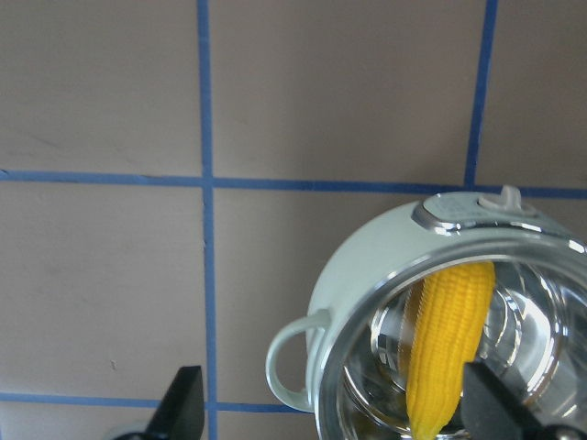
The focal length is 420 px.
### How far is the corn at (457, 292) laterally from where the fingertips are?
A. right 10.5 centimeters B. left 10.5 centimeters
A.

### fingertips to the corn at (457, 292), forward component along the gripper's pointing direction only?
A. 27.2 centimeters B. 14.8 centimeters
B.

